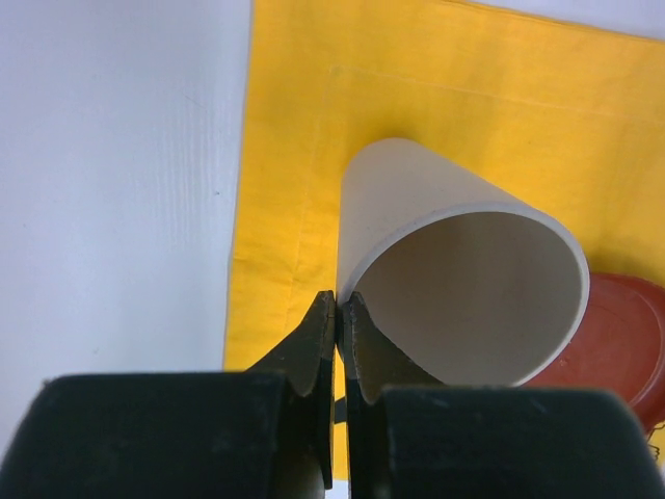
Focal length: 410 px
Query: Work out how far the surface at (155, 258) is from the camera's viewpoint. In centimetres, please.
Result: 28.6 centimetres
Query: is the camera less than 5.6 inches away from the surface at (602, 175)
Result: No
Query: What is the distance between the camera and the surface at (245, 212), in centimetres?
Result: 27.2 centimetres
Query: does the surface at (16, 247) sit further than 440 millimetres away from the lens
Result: No
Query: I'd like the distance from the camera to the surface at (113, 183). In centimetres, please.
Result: 26.6 centimetres
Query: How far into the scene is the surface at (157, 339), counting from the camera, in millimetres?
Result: 312 millimetres
